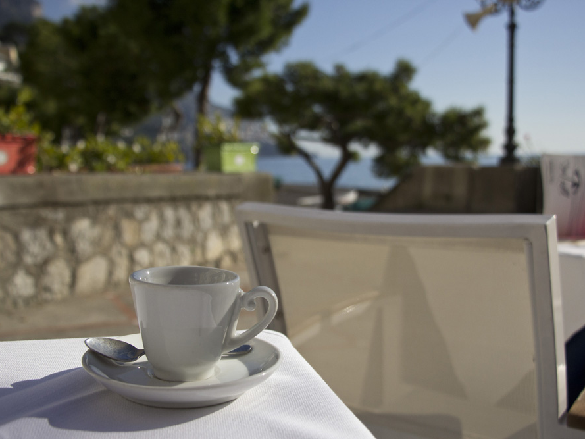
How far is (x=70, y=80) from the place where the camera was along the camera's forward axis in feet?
60.1

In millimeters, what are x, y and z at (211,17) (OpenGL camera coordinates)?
(-1779, 4441, -10769)

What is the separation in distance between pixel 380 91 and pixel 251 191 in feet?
40.6

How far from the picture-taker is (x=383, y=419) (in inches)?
40.6

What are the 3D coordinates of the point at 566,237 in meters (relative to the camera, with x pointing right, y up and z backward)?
(1.51, -0.10, -2.70)

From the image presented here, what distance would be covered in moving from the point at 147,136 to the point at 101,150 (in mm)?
999

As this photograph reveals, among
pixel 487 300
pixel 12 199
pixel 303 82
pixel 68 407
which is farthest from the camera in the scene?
pixel 303 82

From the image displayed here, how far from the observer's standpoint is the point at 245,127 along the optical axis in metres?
5.56

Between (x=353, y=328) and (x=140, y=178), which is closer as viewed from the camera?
(x=353, y=328)

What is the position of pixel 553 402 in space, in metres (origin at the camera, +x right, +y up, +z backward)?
(0.45, -0.31, -0.84)

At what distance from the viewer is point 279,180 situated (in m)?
22.0

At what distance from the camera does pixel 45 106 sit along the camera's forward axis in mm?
22648

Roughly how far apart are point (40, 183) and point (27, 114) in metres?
0.54

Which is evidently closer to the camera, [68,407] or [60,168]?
[68,407]

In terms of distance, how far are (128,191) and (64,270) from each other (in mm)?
669

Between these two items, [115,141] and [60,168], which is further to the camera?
[115,141]

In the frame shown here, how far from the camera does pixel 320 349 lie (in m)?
1.10

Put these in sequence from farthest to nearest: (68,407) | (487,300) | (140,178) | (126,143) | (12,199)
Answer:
(126,143), (140,178), (12,199), (487,300), (68,407)

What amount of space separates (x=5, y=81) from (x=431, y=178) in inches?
339

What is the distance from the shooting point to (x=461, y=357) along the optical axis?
3.03 ft

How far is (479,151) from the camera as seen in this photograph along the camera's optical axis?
15.6m

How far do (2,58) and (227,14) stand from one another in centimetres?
609

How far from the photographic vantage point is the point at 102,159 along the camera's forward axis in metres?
3.73
